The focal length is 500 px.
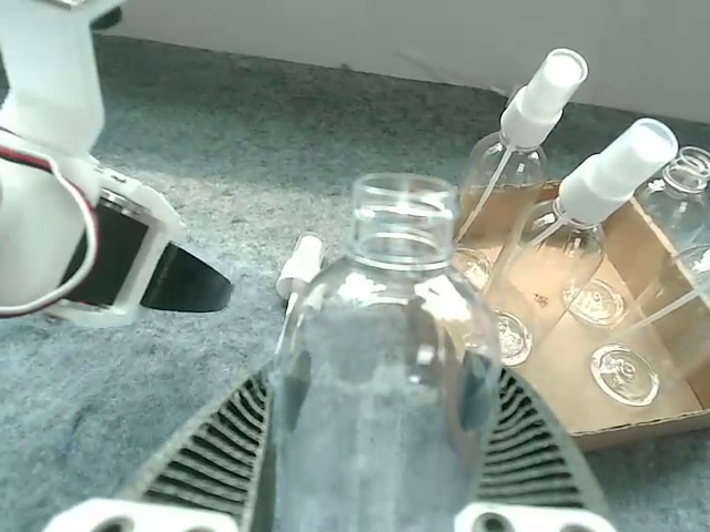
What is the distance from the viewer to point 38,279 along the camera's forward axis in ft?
0.472

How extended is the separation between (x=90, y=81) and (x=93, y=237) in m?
0.046

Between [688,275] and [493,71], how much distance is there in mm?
297

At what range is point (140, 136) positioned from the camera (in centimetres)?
36.0

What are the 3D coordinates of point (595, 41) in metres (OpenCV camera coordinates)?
(0.195, -0.193, 0.430)

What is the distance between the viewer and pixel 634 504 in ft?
0.773

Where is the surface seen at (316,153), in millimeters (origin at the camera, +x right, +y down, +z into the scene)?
(-38, -85, 374)

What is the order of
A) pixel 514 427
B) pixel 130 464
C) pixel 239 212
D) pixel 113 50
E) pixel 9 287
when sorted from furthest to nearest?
1. pixel 113 50
2. pixel 239 212
3. pixel 130 464
4. pixel 9 287
5. pixel 514 427

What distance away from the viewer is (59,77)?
0.473 ft

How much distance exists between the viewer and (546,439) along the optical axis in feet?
0.305

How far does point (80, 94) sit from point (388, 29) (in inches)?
13.27

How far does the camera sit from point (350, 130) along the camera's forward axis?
39.7 centimetres

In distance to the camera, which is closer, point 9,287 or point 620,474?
point 9,287

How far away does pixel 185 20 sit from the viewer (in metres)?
0.435

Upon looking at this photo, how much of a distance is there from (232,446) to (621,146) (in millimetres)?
159

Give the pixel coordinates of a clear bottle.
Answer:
(382,356)

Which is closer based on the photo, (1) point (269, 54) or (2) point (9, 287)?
(2) point (9, 287)

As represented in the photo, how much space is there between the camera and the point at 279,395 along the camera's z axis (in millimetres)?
106
